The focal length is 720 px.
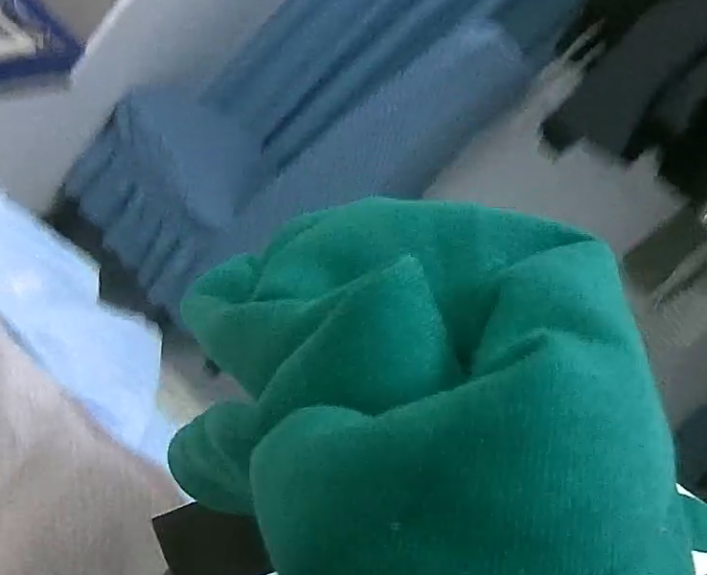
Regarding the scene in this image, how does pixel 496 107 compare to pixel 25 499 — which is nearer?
pixel 25 499

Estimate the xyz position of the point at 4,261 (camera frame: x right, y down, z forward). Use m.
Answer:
(-0.282, -0.029, 0.525)

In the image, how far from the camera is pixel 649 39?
942mm

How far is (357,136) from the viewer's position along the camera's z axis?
1.170m

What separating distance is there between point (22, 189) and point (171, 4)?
0.433 meters

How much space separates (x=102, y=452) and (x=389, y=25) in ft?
5.291

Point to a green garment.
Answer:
(478, 449)

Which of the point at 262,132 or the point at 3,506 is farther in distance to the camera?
the point at 262,132

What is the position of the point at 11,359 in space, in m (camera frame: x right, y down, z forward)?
(-0.226, 0.039, 0.429)

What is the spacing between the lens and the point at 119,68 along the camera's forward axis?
1250 mm

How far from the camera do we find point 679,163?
3.471 feet

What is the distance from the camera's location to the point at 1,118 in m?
0.993

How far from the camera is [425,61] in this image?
3.576ft

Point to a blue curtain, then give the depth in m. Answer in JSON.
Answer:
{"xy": [344, 66], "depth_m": 1.848}

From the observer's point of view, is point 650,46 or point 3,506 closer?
point 3,506

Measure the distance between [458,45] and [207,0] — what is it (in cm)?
56.3

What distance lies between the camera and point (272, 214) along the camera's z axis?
122.8 centimetres

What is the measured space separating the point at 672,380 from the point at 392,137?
1325mm

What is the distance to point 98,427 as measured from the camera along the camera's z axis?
43.2 cm
